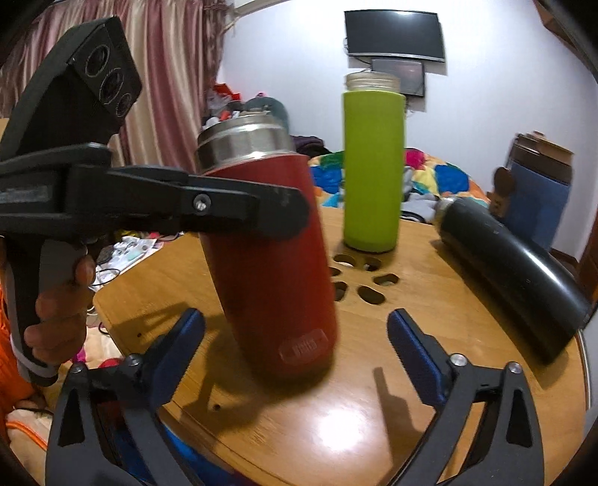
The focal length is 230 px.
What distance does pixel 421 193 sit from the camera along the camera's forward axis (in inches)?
26.14

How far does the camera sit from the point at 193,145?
1738 millimetres

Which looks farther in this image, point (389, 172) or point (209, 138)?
point (389, 172)

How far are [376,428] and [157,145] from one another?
79.44 inches

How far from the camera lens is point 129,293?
20.4 centimetres

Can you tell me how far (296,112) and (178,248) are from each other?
1.956m

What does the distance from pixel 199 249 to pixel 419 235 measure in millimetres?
280

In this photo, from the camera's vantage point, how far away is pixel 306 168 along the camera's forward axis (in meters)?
0.097

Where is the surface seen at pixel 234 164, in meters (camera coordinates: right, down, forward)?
(-0.022, -0.032, 0.081)

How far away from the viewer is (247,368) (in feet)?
0.437

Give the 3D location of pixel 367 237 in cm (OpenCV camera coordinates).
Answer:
(7.7, -1.1, 23.1)

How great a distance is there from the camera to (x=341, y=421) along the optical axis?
97mm

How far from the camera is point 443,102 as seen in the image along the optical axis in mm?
1179

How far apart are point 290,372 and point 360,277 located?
0.123 metres

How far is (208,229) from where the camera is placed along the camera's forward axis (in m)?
0.076

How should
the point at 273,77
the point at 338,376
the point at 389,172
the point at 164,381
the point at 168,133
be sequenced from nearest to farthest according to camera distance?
the point at 164,381 → the point at 338,376 → the point at 389,172 → the point at 168,133 → the point at 273,77

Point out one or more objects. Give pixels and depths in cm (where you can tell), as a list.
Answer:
- tall green bottle (372, 164): 19.5 cm
- round wooden table (429, 411)
- black flask (512, 269)
- red tumbler (273, 261): 9.1 cm
- blue jug (538, 190)

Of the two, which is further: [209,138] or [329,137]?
[329,137]
